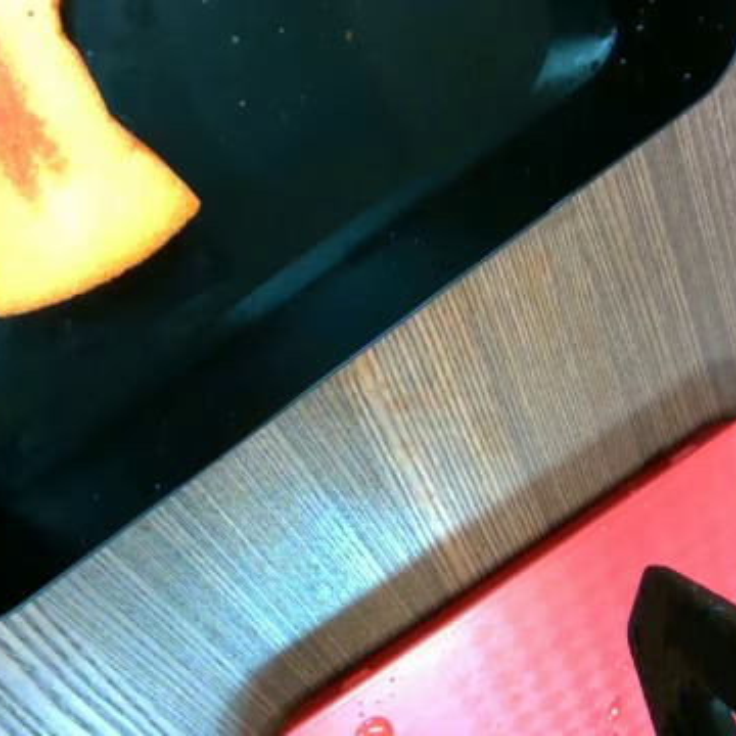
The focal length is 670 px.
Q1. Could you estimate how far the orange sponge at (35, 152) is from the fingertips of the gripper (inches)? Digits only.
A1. 4.2

